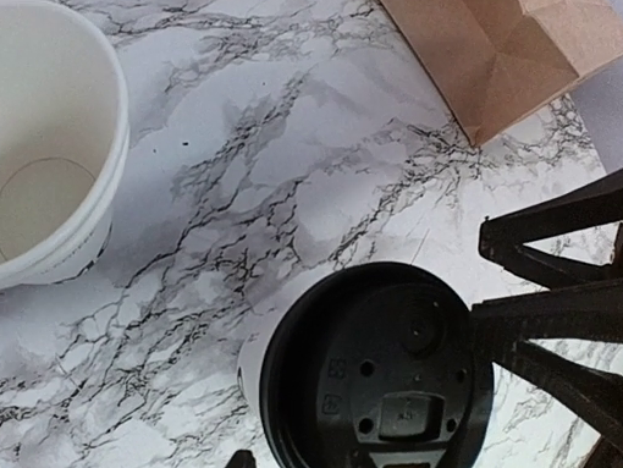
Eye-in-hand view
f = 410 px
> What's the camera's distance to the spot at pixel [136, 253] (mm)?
about 209 millimeters
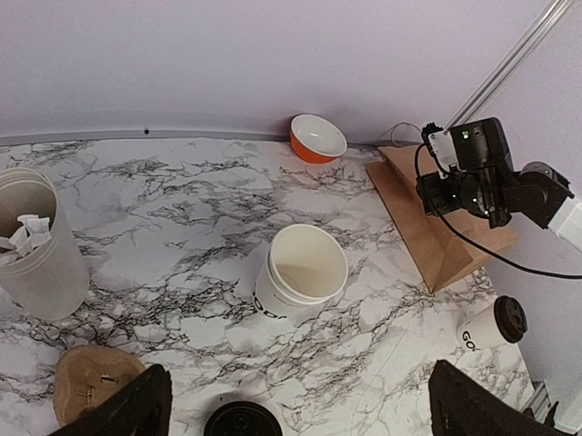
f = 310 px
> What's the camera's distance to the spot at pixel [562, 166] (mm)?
about 517 millimeters
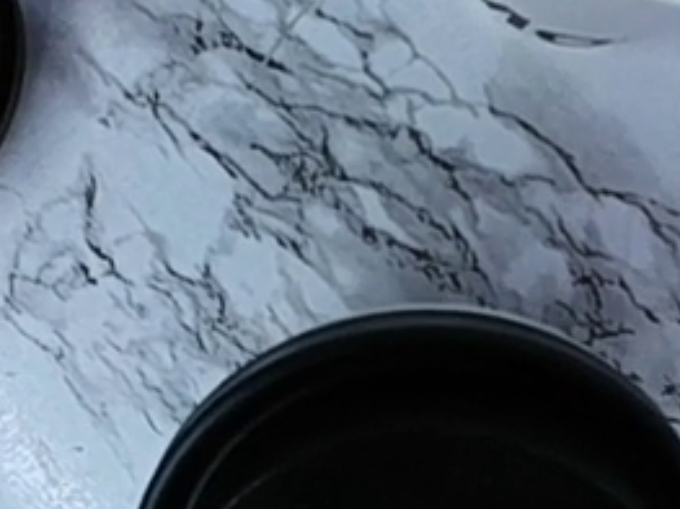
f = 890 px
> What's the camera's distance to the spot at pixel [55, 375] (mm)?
about 239 millimeters
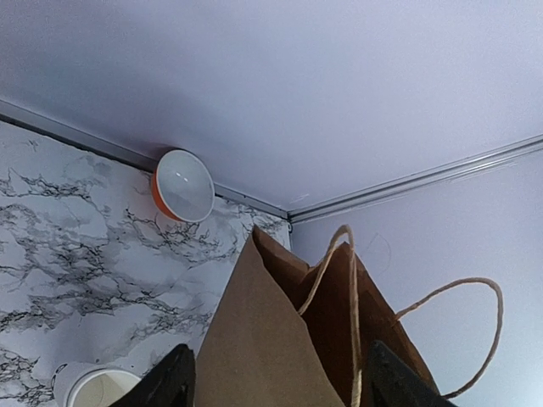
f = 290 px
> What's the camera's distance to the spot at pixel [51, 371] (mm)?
about 220 millimeters
